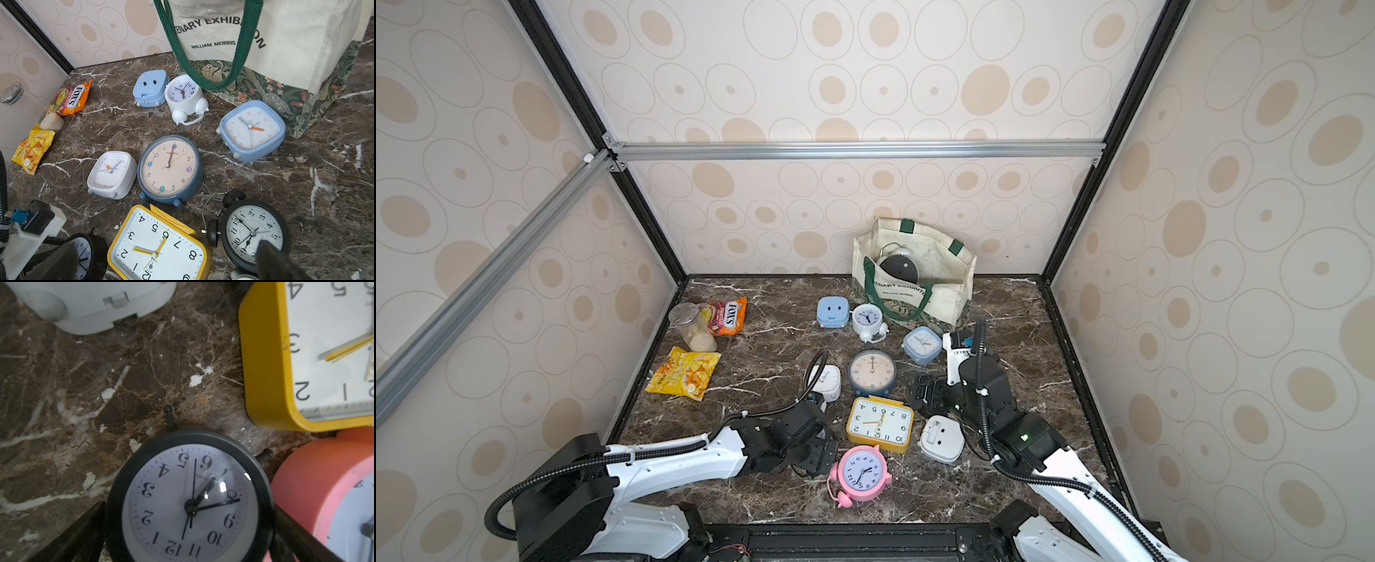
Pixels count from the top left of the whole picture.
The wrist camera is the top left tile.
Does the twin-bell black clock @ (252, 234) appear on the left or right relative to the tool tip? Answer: right
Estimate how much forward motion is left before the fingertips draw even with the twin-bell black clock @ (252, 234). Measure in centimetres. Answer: 10.3
